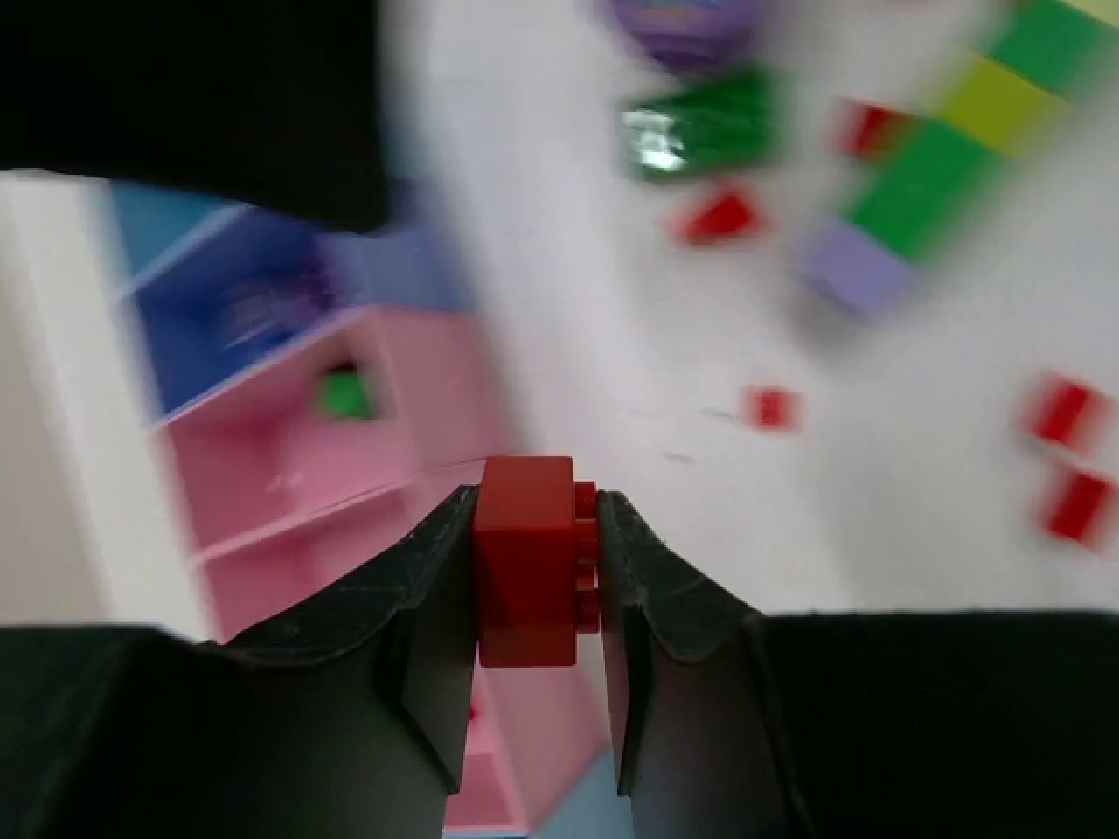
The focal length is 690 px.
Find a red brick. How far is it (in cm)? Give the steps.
Pixel: (523, 568)
Edges: (477, 563), (601, 561)
Size in pixels = √((601 − 477)² + (563 − 561)²) = 124 px
Real size ≈ 1.8 cm
Distance from the camera = focal length × real size / size in pixels = 690 × 1.8 / 124 = 10.0 cm
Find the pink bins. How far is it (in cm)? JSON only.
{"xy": [289, 464], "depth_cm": 41.5}
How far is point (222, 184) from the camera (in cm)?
11.5
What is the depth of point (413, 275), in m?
0.32
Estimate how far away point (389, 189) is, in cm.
14.3
